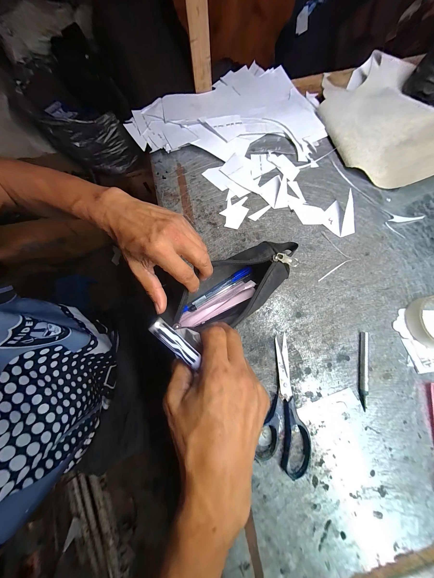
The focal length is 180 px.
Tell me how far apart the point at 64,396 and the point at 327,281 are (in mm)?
449

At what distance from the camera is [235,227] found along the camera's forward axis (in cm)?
34.3

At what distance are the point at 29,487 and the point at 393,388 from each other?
49.7 centimetres

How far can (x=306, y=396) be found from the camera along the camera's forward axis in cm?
27.7

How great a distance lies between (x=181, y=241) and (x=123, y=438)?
0.446 metres

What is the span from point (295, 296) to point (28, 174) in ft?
1.370

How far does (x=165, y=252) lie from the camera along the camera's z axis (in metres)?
0.192

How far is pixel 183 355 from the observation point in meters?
0.170

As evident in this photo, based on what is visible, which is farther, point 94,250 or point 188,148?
point 94,250

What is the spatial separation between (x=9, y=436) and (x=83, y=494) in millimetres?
1274

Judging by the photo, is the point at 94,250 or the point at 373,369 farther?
the point at 94,250

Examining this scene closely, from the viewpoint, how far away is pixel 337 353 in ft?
0.962

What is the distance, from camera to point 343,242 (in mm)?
335

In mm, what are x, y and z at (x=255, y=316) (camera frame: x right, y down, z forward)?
(65, 46, 306)

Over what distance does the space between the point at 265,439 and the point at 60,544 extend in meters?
1.426

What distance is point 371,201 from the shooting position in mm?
356

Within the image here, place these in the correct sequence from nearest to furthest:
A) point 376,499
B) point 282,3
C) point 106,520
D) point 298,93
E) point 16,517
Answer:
1. point 16,517
2. point 376,499
3. point 298,93
4. point 282,3
5. point 106,520

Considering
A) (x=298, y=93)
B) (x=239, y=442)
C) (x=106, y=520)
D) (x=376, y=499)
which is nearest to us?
(x=239, y=442)

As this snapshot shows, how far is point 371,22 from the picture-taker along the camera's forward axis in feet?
3.417

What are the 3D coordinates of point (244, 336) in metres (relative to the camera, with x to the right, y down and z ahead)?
(0.044, 0.078, 0.299)

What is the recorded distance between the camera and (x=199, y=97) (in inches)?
16.28

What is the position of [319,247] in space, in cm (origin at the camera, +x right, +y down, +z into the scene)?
(18.6, -7.6, 33.5)

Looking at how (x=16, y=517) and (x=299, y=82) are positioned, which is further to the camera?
(x=299, y=82)
